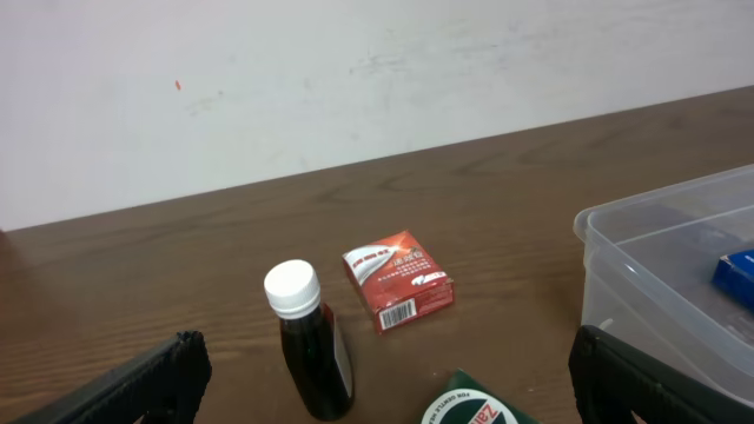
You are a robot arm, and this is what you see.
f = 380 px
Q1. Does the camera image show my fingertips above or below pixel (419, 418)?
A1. Above

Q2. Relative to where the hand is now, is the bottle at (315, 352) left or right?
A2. Left

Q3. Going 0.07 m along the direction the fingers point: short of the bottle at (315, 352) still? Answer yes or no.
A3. Yes

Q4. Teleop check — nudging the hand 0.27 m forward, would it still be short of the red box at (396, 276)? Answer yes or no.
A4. No

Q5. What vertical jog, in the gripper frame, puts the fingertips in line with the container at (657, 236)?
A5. 0.065 m down

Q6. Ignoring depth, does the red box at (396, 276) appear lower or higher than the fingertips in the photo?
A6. Higher

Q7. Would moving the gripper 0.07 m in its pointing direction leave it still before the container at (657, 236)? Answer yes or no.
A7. Yes

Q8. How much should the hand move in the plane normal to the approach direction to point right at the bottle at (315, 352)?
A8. 0.039 m left / 0.105 m down

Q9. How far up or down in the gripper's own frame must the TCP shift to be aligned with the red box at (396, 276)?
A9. 0.118 m down

